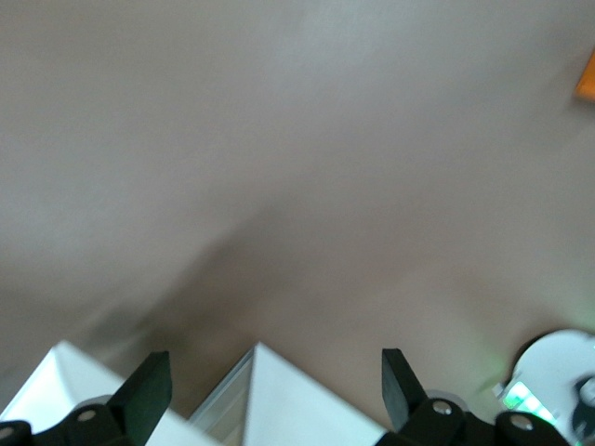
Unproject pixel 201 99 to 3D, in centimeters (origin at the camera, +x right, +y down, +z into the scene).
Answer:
(-12.7, -16.1, 46.3)

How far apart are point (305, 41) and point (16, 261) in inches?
19.77

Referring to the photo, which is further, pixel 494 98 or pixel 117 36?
pixel 494 98

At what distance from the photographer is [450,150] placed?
50.2cm

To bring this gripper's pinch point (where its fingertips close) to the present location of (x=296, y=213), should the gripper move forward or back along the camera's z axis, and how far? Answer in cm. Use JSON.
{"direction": "forward", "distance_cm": 35.1}

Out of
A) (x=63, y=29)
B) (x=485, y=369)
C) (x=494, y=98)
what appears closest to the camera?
(x=63, y=29)

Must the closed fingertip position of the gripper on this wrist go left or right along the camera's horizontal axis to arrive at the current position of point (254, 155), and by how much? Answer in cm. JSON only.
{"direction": "left", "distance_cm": 5.1}

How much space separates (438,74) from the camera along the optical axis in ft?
1.55

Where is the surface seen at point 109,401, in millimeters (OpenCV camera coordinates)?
(-61, 56, 113)

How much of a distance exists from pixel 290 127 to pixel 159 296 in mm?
315

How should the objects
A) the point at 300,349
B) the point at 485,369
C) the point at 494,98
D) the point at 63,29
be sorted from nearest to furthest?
1. the point at 63,29
2. the point at 494,98
3. the point at 300,349
4. the point at 485,369

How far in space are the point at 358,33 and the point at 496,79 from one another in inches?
7.78

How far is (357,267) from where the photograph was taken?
0.54 meters

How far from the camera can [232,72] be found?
17.95 inches

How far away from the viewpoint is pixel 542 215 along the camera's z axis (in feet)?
1.77

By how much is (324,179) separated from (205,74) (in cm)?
20.6

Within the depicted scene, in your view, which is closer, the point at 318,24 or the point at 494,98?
the point at 318,24

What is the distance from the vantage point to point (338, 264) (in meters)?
0.54

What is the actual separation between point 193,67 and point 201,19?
0.06 m

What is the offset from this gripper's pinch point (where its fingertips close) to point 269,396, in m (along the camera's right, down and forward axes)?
(-0.031, 0.172, 0.319)

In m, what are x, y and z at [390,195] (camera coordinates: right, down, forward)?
(0.129, -0.041, 0.516)

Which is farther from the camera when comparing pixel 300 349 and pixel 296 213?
pixel 300 349

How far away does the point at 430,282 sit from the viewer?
0.56 metres

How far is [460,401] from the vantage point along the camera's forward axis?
2.060 ft

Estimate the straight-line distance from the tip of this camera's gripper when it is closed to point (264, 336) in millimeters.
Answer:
424

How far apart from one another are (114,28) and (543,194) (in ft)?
2.05

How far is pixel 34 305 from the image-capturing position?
52.8 cm
